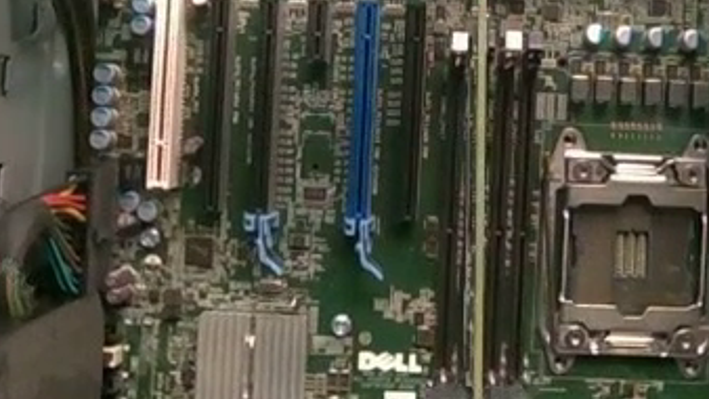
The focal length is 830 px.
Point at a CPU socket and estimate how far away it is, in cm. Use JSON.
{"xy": [628, 229], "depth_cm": 34.9}
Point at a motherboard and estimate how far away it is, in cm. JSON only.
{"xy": [431, 148], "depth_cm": 35.1}
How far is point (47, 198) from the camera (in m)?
0.303
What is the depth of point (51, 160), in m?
0.330
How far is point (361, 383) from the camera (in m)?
0.348
